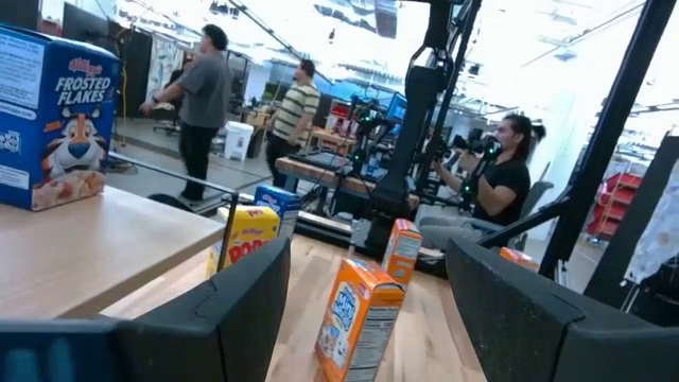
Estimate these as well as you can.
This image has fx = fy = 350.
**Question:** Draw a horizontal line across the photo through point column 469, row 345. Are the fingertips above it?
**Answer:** Yes.

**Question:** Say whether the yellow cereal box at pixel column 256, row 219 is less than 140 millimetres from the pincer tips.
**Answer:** no

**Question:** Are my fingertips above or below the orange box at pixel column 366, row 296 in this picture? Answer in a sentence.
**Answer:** The fingertips appear above the orange box at pixel column 366, row 296 in the picture.

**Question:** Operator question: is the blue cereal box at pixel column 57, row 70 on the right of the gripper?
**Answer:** no

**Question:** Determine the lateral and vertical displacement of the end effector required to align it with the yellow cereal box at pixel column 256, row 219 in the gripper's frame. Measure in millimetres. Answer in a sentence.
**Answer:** Move 122 millimetres left and 127 millimetres down.

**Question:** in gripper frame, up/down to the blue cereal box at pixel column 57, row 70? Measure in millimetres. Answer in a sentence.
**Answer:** That's 55 millimetres up, gripper frame.

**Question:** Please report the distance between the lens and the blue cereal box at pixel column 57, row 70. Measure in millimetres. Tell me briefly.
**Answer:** Maybe 235 millimetres.

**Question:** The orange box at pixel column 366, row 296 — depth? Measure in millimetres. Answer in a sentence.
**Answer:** Its depth is about 336 millimetres.

